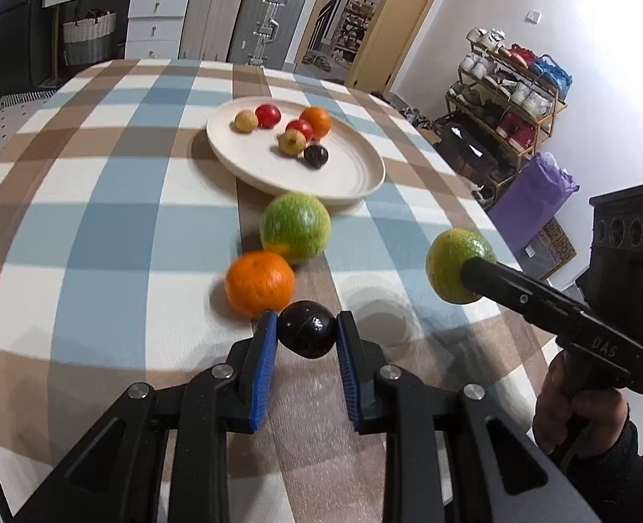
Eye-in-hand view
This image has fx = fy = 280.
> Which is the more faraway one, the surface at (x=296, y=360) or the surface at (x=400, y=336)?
My answer is the surface at (x=400, y=336).
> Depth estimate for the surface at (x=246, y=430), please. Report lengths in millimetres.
I'd estimate 65 mm.
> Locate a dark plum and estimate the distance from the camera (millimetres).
(x=316, y=156), 313 mm
